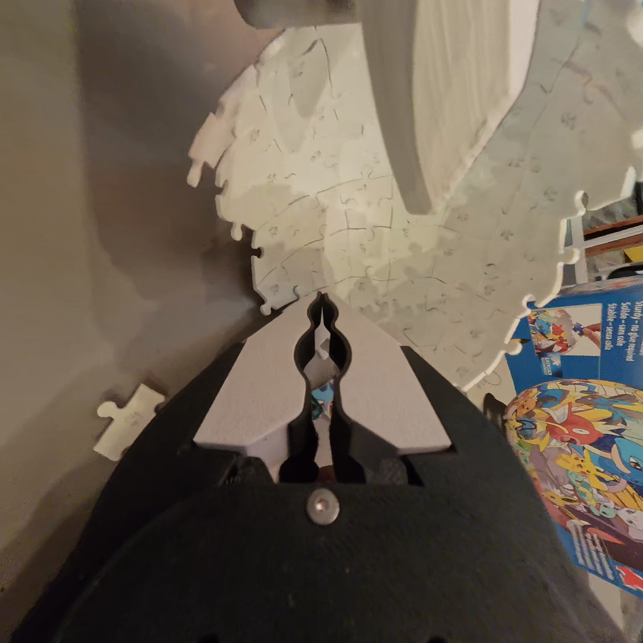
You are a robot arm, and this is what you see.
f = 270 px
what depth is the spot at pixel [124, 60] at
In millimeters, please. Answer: 113 mm
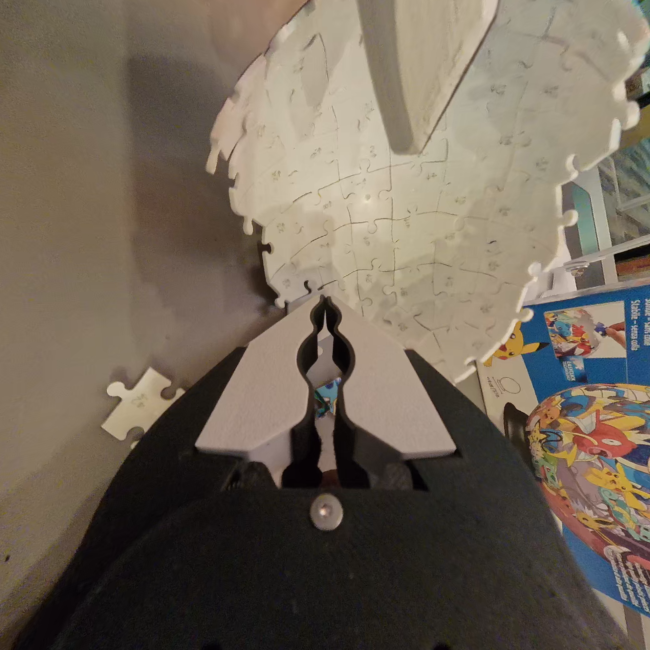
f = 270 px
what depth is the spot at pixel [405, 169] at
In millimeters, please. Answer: 120 mm
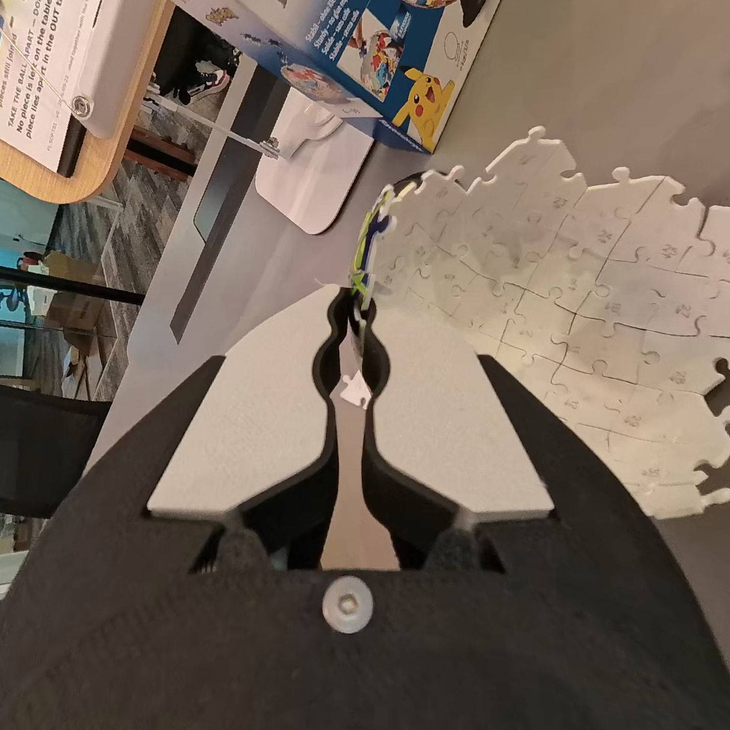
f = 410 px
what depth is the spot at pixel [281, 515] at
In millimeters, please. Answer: 71 mm
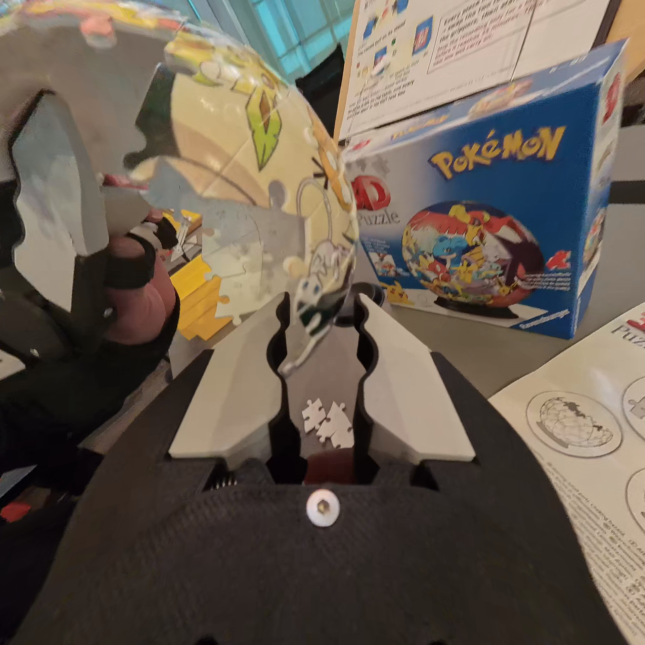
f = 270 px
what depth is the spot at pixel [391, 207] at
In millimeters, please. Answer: 247 mm
